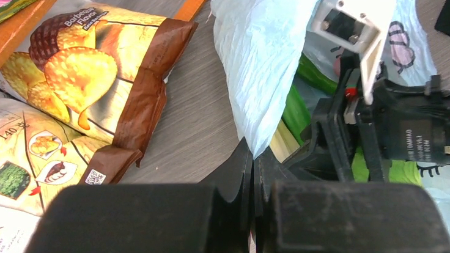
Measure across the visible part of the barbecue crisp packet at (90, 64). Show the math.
Actual span ≈ 13.6 cm
Opposite edges: (67, 123), (114, 7)
Span in pixels = √((114 − 67)² + (123 − 7)²) = 125 px
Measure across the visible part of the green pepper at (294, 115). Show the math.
Actual span ≈ 3.4 cm
Opposite edges: (284, 121), (307, 108)
Span in pixels = √((307 − 284)² + (121 − 108)²) = 26 px
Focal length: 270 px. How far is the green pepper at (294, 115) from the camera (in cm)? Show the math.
Distance = focal length × actual span / span in pixels = 270 × 3.4 / 26 = 35.3 cm
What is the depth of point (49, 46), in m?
0.254
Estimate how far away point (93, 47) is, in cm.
26.3
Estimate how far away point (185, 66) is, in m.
0.361
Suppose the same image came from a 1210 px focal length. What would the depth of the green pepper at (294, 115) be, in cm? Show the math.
Distance = focal length × actual span / span in pixels = 1210 × 3.4 / 26 = 158.2 cm
